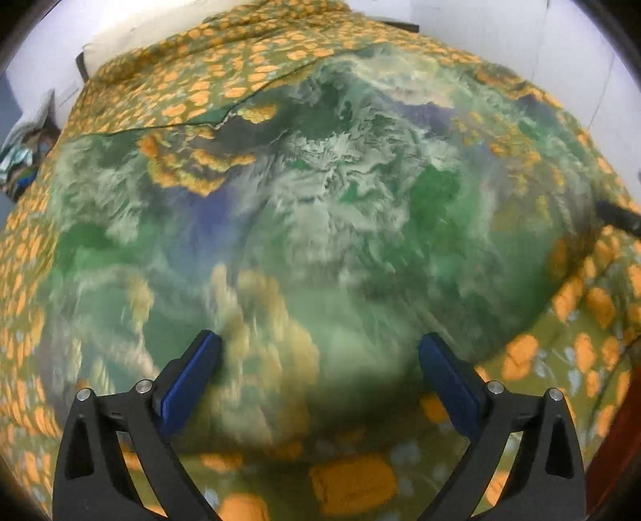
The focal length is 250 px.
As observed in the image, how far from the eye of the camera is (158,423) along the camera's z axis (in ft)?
0.162

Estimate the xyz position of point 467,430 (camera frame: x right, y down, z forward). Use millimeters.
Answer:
(47, 53, 54)

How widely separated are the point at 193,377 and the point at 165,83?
0.811m

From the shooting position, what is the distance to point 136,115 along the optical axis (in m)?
0.380

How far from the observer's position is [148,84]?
523 millimetres

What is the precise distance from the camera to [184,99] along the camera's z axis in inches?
14.19

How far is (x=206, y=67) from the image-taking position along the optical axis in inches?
19.19

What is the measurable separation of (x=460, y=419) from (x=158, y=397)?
98 millimetres

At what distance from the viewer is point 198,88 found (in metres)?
0.389

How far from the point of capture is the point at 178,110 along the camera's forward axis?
1.094 ft

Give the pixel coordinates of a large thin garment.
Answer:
(320,208)

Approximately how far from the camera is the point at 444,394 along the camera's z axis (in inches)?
2.94

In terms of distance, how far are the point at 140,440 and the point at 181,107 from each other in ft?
1.640

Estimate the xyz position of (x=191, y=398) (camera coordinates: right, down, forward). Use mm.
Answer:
(-46, 49, 72)
